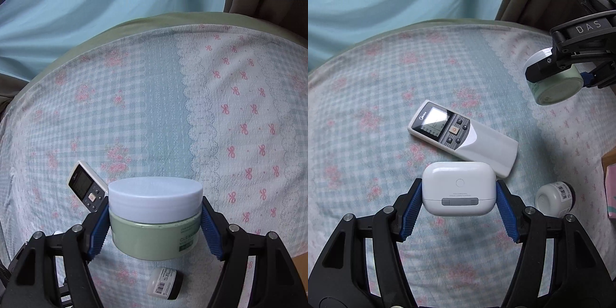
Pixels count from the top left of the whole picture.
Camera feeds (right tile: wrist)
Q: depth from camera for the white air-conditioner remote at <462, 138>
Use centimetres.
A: 19.4 cm.
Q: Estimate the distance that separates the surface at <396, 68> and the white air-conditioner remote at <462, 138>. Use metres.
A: 0.203 m.
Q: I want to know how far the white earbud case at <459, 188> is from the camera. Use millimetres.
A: 101 mm.
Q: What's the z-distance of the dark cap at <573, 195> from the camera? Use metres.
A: 0.157 m.
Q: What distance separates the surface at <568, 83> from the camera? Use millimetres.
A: 109 mm.
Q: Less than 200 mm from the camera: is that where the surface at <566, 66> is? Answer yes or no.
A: Yes.
